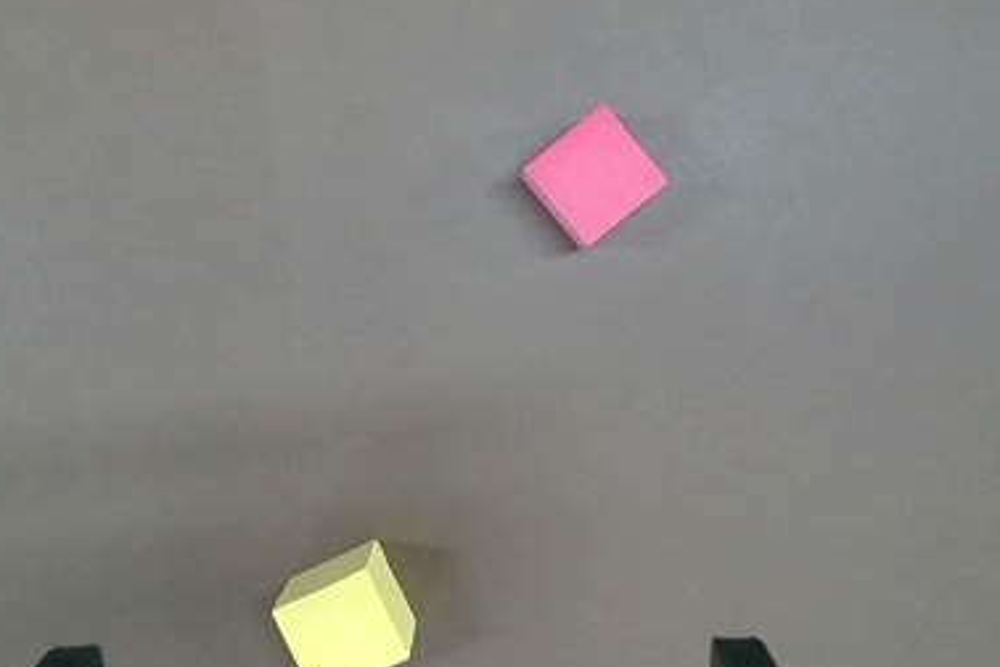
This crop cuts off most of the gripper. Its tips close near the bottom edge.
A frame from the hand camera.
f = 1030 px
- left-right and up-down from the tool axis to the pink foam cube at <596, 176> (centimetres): 8 to the right / 7 up
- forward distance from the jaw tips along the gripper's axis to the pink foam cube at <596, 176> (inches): 17
